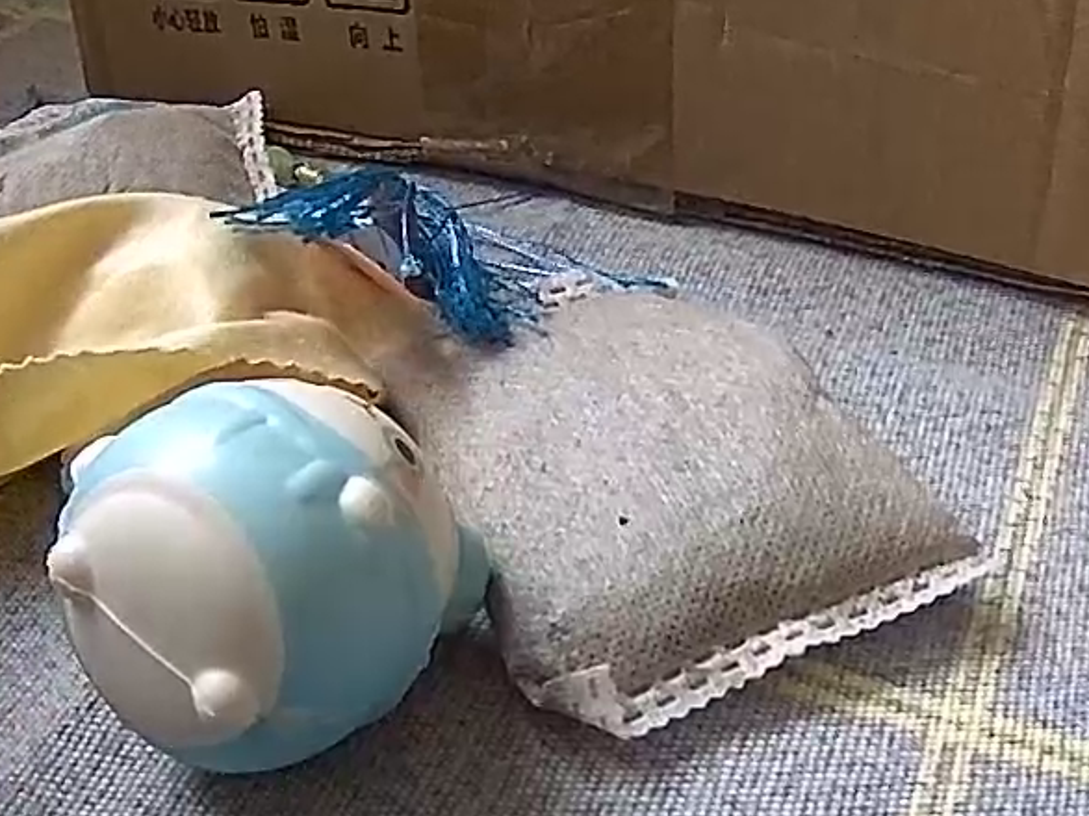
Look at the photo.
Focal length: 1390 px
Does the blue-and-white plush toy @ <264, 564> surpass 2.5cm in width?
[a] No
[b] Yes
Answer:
b
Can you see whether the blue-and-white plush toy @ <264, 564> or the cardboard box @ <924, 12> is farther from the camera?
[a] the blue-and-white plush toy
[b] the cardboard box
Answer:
b
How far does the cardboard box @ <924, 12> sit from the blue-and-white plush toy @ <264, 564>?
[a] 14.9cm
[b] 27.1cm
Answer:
a
